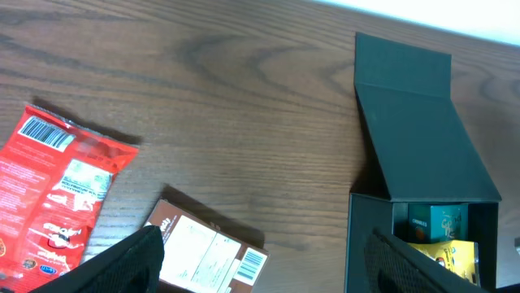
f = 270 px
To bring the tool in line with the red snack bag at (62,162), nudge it left.
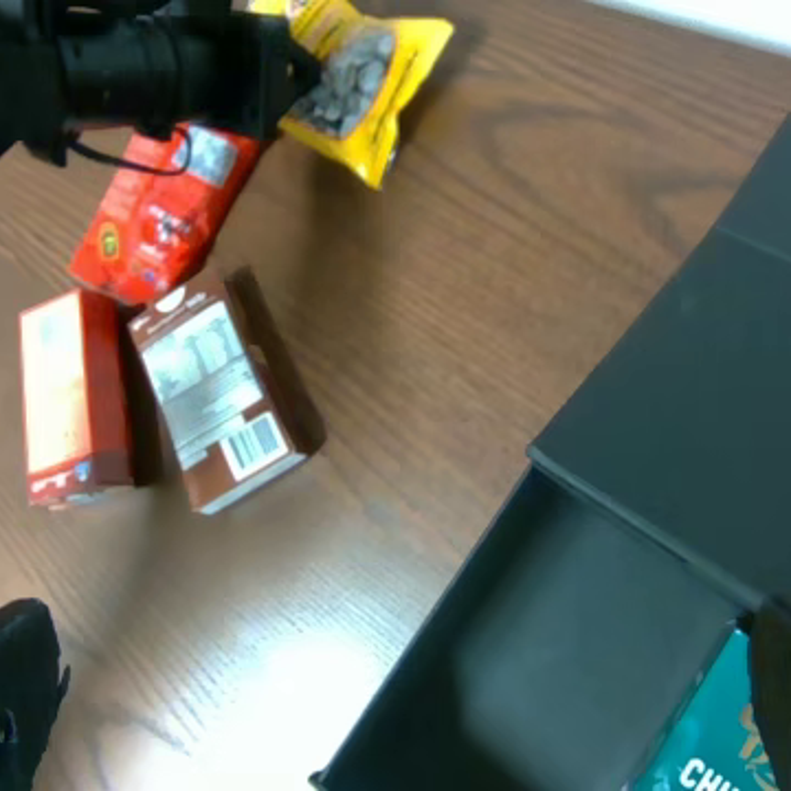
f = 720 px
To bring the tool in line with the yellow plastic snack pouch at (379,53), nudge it left.
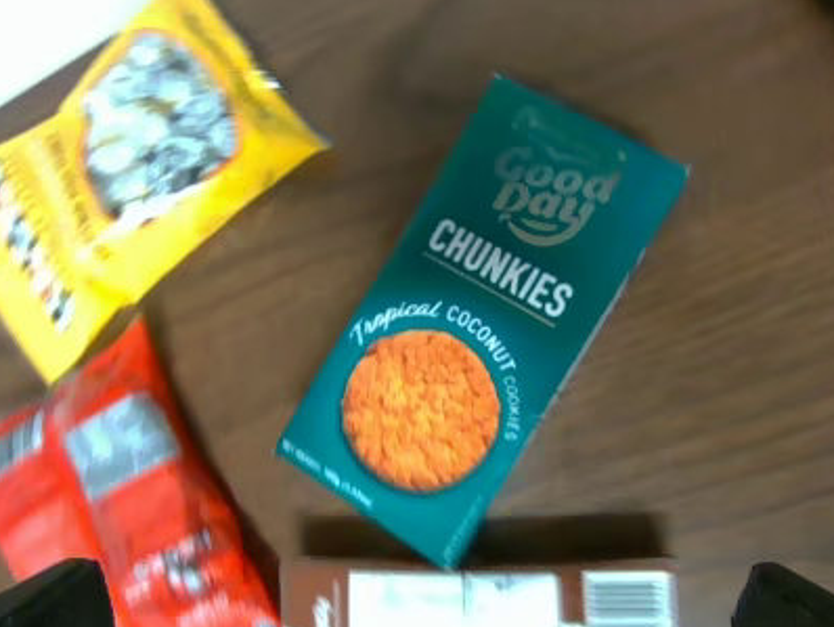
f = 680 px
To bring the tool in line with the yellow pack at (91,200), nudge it left.
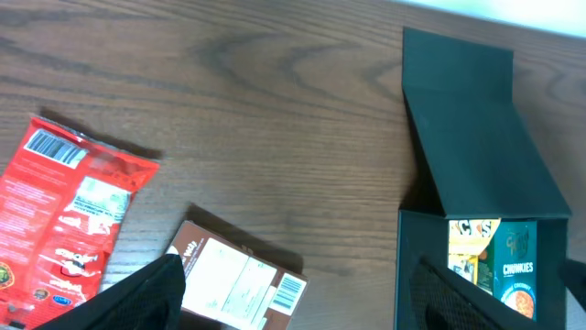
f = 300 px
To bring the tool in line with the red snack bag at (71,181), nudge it left.
